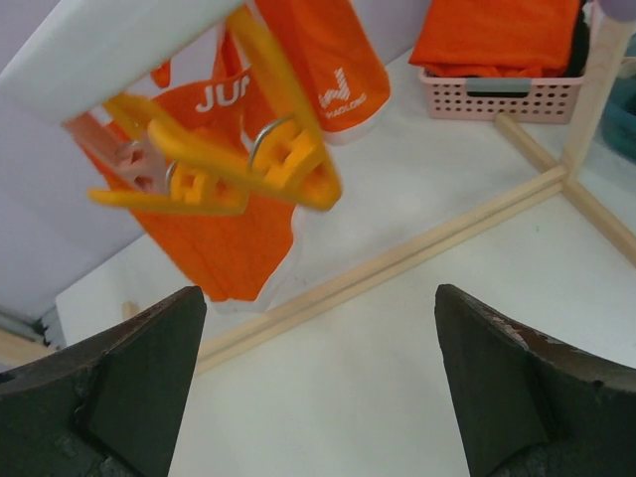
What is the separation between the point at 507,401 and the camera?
90 millimetres

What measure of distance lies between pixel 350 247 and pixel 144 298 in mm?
310

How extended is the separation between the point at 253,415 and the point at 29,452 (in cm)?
47.0

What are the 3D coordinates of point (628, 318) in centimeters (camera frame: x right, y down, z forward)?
(32.3, 8.3, 43.7)

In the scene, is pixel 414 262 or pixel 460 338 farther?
pixel 414 262

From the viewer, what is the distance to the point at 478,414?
0.105m

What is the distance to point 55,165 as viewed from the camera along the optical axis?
1.822 ft

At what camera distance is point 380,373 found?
48.1cm

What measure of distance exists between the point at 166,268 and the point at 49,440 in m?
0.611

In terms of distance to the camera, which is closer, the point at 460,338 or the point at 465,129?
the point at 460,338

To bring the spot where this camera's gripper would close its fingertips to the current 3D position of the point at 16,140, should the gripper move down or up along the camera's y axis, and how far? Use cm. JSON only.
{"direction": "up", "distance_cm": 13.6}

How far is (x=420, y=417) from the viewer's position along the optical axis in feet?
1.460

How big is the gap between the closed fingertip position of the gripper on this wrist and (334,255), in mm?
427

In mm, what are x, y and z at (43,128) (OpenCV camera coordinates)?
(-333, -133, 520)

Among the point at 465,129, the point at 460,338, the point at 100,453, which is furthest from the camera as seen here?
the point at 465,129

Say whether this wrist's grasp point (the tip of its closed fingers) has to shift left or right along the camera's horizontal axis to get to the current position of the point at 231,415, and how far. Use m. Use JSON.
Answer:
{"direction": "left", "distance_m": 0.102}

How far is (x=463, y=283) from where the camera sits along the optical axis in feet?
1.660

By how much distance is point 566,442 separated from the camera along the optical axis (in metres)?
0.068

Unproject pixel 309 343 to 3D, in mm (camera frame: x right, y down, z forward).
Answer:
(-10, 127, 522)

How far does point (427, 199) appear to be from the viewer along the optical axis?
58.1cm

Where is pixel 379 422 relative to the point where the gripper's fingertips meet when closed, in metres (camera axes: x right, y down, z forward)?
(0.065, 0.177, 0.305)

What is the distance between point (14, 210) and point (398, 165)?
1.719 ft

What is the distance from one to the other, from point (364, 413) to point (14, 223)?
1.689ft

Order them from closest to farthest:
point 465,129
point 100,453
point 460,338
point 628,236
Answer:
point 100,453, point 460,338, point 628,236, point 465,129

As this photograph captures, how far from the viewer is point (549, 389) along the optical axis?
0.238 feet

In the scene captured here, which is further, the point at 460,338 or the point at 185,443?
the point at 185,443

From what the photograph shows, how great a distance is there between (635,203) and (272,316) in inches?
17.97
